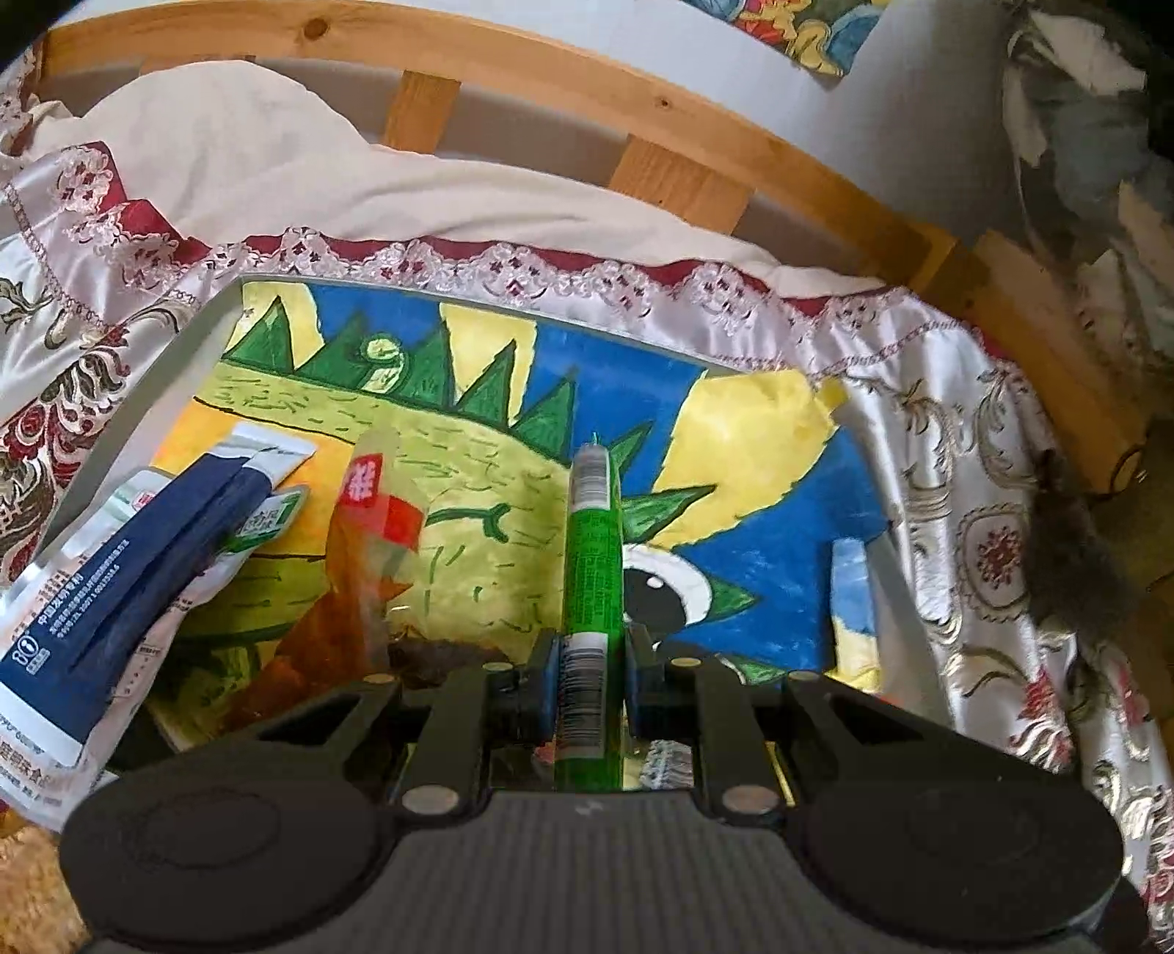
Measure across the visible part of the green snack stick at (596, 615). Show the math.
Actual size ≈ 1.6 cm
Edge pixels: (563, 615), (623, 616)
Size in the image = √((623 − 563)² + (616 − 615)²) = 60 px
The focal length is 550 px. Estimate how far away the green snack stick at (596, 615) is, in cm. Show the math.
Distance from the camera = focal length × actual size ÷ size in the image = 550 × 1.6 ÷ 60 = 14.7 cm
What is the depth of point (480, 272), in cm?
29.9
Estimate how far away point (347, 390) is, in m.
0.25
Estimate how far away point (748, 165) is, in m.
0.38
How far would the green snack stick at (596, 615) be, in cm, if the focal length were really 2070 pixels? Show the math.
Distance from the camera = focal length × actual size ÷ size in the image = 2070 × 1.6 ÷ 60 = 55.2 cm
